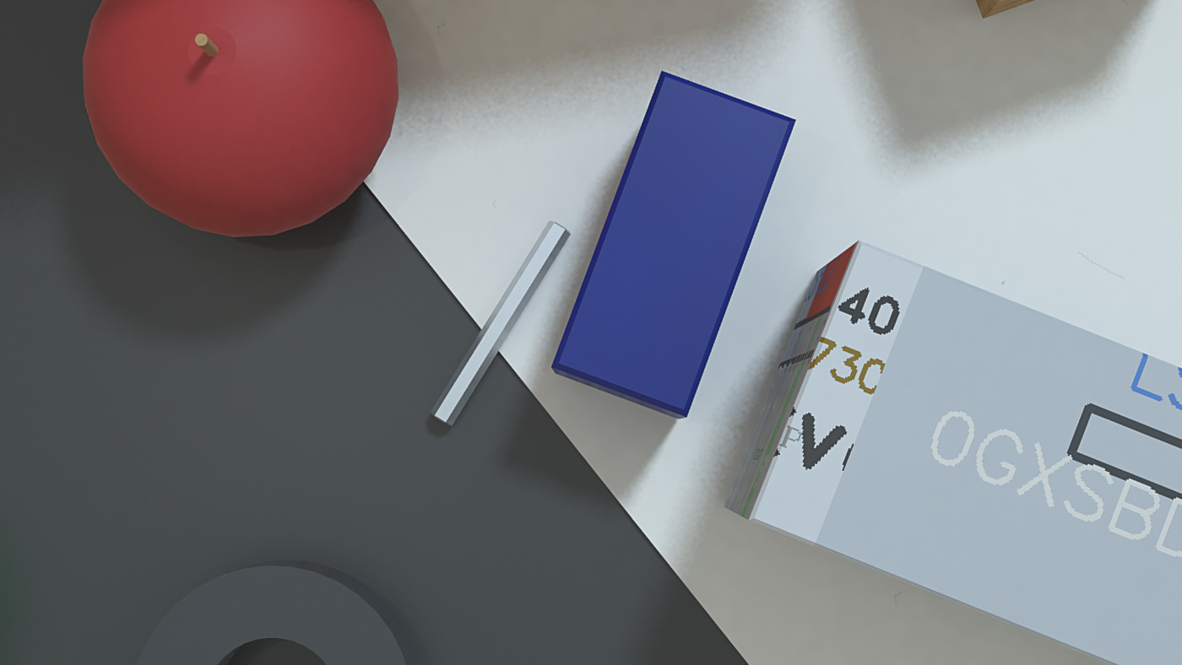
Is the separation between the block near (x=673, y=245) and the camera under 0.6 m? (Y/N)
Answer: Y
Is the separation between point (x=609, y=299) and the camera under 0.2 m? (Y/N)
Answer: N
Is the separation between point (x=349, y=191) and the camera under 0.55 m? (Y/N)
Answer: Y
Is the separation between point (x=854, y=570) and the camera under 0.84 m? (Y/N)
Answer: Y
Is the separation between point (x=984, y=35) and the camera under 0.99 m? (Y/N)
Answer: Y
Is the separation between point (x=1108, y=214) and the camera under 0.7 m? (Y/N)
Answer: Y
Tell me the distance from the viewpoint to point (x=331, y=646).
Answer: 0.405 m
